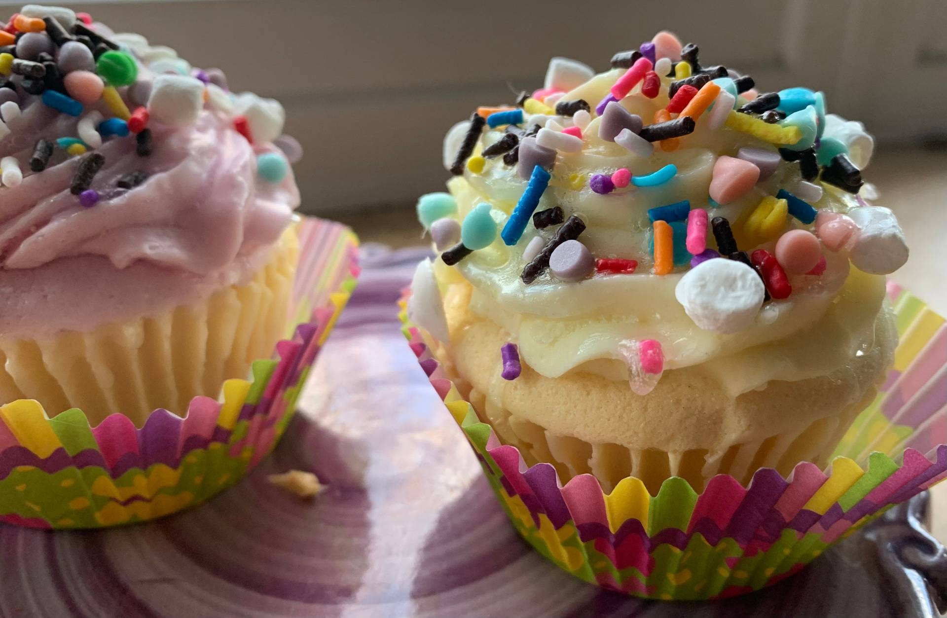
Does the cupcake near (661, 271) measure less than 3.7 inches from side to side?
yes
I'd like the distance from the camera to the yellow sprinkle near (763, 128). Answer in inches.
6.8
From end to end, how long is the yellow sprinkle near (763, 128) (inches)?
0.4
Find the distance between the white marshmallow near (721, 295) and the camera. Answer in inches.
6.1
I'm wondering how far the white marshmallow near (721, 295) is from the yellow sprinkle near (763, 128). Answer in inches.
1.2
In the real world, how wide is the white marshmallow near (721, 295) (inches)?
0.4
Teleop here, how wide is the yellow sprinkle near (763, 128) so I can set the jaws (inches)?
0.1
